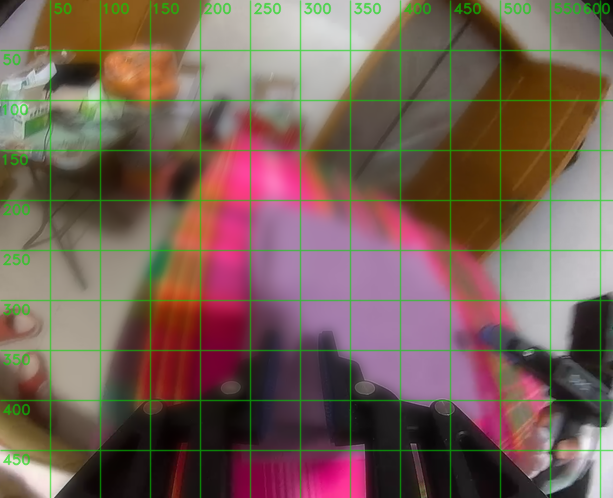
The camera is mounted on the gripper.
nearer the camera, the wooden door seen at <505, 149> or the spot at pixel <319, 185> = the spot at pixel <319, 185>
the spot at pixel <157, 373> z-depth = 0.10 metres
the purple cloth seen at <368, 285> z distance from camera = 0.17 metres
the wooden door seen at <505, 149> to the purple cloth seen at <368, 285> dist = 1.42 metres
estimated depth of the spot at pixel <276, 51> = 1.08 metres
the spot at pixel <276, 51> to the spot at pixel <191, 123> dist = 0.59 metres
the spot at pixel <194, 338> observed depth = 0.13 metres
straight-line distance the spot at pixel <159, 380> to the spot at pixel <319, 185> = 0.34 metres
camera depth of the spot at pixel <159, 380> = 0.10 metres
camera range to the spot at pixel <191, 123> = 1.17 metres
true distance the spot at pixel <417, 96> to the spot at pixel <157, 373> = 1.93 metres
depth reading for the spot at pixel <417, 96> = 1.44 metres
